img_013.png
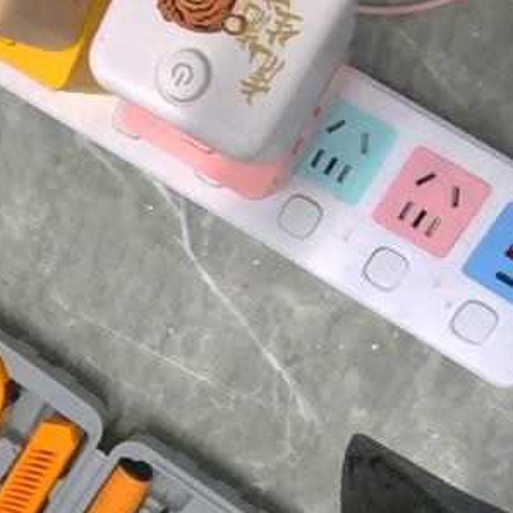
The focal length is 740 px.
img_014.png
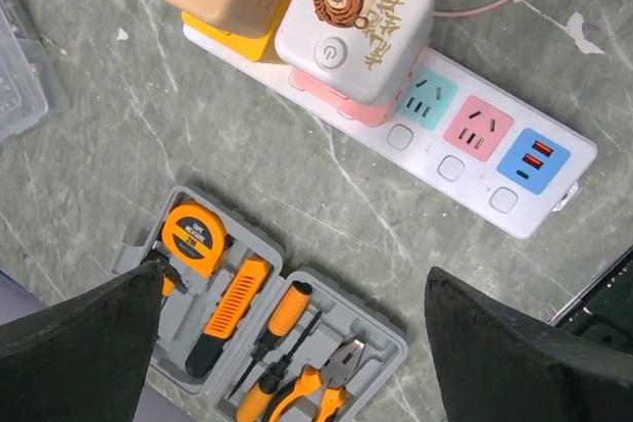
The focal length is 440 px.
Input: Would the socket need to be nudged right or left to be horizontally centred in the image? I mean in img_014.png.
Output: left
